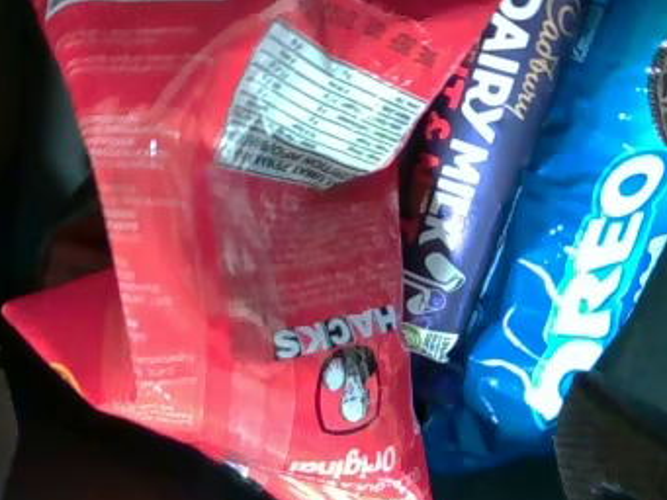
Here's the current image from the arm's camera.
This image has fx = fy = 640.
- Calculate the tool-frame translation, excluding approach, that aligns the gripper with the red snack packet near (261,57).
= Left: 0.3 centimetres, up: 4.0 centimetres.
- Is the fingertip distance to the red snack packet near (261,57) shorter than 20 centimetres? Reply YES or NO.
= YES.
